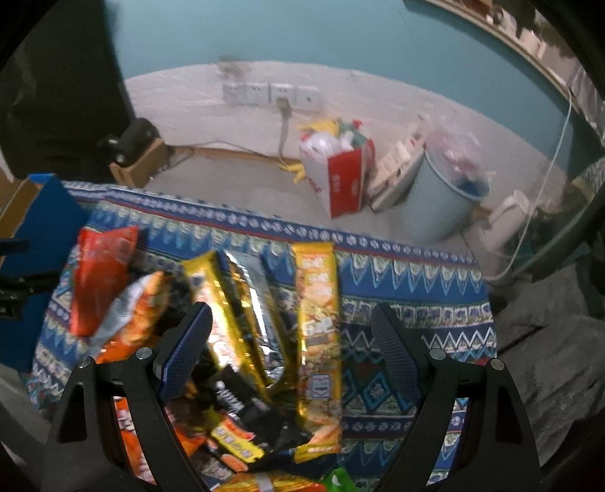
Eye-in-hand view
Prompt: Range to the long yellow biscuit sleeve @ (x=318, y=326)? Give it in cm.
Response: 20.4 cm

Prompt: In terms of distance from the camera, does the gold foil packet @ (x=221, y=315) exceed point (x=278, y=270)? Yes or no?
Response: no

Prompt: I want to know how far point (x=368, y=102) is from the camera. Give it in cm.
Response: 59.0 cm

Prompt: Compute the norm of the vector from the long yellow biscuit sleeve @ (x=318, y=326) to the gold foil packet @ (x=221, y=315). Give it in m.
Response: 0.092 m

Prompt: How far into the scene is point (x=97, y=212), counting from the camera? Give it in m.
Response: 0.276 m

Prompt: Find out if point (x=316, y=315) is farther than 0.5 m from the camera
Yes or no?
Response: no

